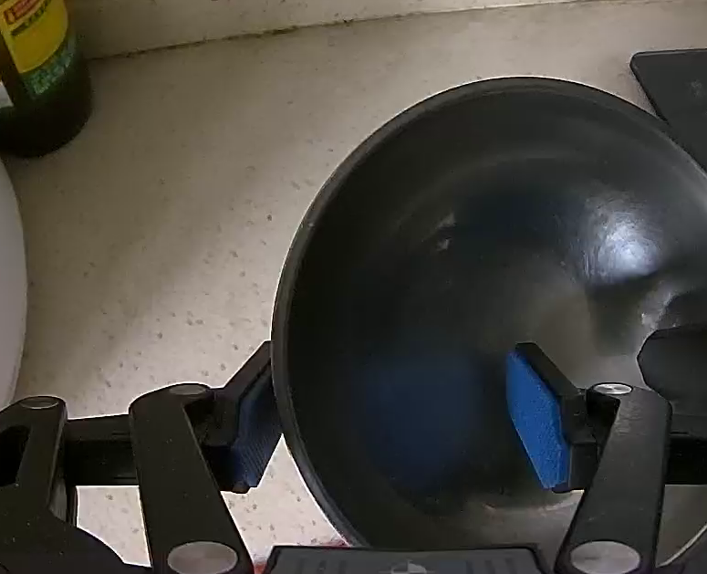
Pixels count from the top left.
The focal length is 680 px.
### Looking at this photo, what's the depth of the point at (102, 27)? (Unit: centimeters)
The estimated depth of the point at (102, 27) from the camera is 33.7 cm.

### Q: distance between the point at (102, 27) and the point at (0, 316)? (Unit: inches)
The actual distance between the point at (102, 27) and the point at (0, 316) is close to 7.1 in.

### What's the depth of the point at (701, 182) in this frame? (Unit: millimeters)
The z-distance from the camera to the point at (701, 182) is 134 mm.

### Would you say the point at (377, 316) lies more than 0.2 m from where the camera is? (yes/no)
no

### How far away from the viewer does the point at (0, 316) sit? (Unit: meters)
The distance between the lens and the point at (0, 316) is 0.242 m.

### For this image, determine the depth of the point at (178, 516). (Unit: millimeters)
Looking through the camera, the point at (178, 516) is about 72 mm away.

